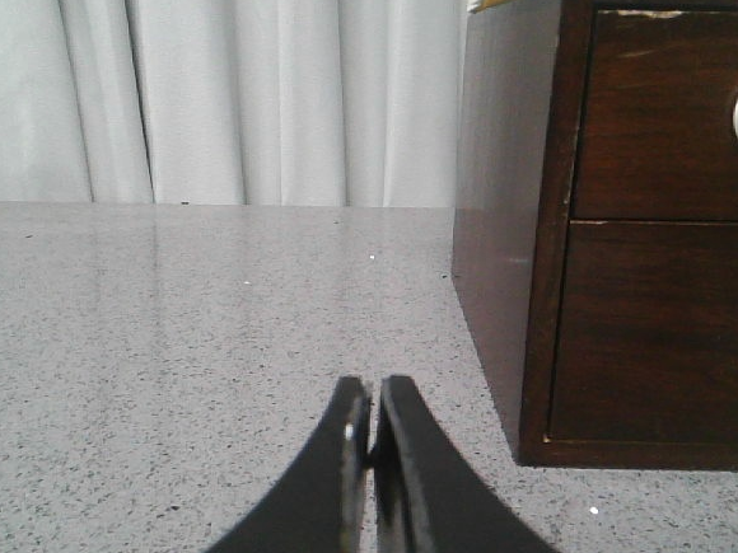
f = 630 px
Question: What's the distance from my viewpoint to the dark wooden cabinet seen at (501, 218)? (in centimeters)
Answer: Approx. 32.1cm

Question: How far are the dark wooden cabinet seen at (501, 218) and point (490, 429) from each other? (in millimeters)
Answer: Approx. 106mm

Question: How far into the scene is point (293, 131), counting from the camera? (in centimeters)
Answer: Approx. 71.1cm

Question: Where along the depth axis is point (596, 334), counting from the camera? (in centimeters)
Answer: Approx. 26.6cm

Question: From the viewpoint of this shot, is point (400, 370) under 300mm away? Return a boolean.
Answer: False

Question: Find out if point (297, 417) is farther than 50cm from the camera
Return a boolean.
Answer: False

